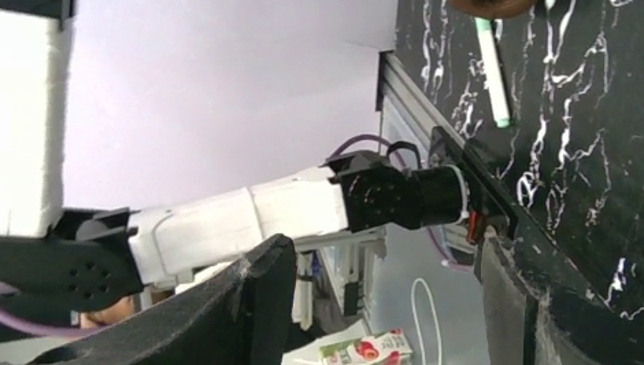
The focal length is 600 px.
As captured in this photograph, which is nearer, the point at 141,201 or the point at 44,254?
the point at 44,254

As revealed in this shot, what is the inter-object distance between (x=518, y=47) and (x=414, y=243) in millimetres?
393

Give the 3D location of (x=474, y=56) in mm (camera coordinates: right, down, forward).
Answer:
(155, -127, 586)

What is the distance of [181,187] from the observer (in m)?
0.901

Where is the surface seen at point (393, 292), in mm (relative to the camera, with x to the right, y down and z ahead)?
(119, 179, 964)

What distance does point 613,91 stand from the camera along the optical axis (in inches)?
15.07

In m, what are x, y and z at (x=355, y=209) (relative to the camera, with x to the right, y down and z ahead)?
(0.034, 0.025, 0.573)

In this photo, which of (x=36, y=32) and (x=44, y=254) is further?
(x=44, y=254)

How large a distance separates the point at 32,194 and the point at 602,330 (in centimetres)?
50.6

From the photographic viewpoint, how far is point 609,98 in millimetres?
386

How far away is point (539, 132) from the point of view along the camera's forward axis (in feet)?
1.577

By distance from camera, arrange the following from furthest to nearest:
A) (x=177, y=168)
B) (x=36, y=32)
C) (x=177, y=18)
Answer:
(x=177, y=168), (x=177, y=18), (x=36, y=32)

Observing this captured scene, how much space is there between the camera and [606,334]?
0.253ft

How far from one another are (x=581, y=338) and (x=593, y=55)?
1.237 feet

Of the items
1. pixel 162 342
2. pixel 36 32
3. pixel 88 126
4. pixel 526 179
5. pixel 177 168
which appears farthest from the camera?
pixel 177 168

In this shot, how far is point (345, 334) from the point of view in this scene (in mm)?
1354

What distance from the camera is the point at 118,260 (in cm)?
53.2

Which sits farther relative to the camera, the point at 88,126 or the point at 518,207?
the point at 88,126

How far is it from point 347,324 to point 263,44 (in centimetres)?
73.8

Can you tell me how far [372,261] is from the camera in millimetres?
1087

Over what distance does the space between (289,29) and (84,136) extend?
0.302 m

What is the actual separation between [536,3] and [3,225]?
1.517ft

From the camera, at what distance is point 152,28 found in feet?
2.544
